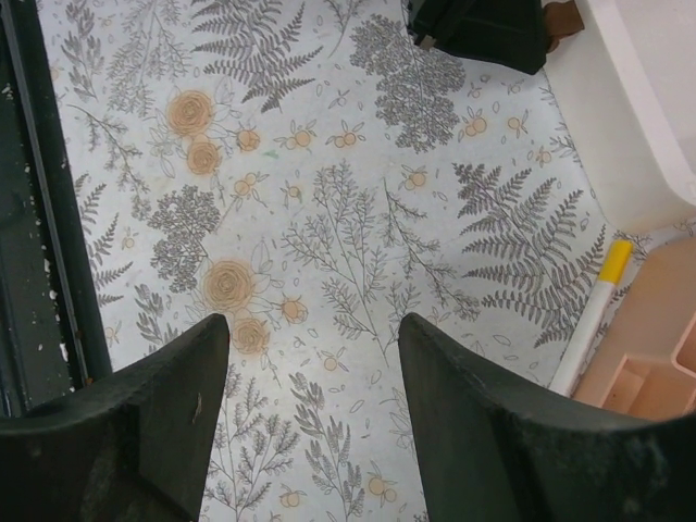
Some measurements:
- What's the z-distance of the point at (433, 260) from the camera?
A. 160 cm
B. 34 cm
C. 74 cm
D. 16 cm
- B
- what is distance between the point at (25, 249) and the point at (475, 298)
A. 10 cm
B. 24 cm
C. 15 cm
D. 36 cm
- D
- Distance of the point at (359, 128) relative to the point at (433, 260)?
A. 30 cm
B. 48 cm
C. 18 cm
D. 12 cm
- D
- What's the depth of the point at (71, 390) in this frame?
A. 35 cm
B. 17 cm
C. 74 cm
D. 8 cm
- A
- How far into the scene is the point at (475, 298), counting from the camera?
A. 69 cm
B. 34 cm
- B
- Can you tell if the point at (25, 249) is more than 48 cm away from the camera?
A. No
B. Yes
- A
- Distance of the point at (61, 333) from the lens?
A. 36 cm
B. 60 cm
- A
